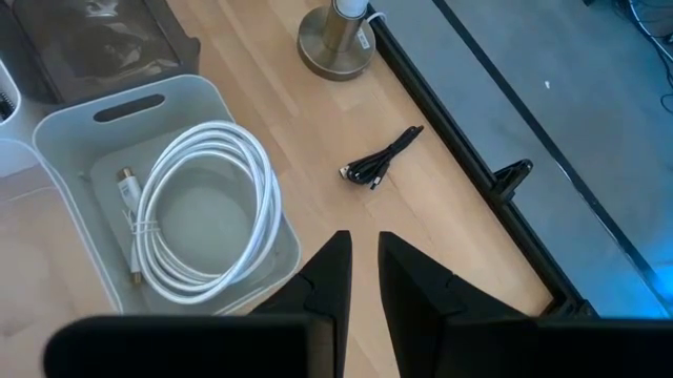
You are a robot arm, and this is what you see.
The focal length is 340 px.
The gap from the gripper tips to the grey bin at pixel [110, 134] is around 0.29m.
